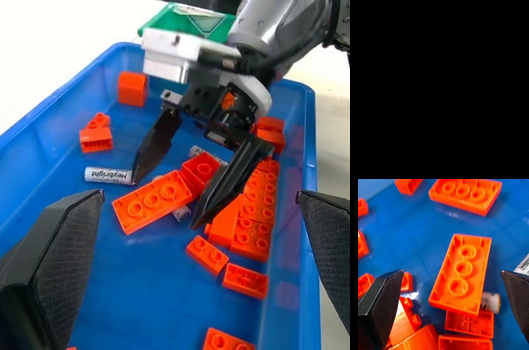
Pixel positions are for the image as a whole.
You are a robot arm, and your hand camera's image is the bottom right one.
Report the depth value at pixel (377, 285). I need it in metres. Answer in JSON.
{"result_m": 0.071}
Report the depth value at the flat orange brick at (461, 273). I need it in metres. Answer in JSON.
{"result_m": 0.110}
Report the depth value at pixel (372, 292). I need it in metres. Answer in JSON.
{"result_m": 0.067}
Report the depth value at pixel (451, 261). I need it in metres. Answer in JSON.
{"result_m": 0.117}
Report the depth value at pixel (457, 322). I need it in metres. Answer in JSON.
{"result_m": 0.108}
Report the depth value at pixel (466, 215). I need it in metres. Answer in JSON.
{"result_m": 0.151}
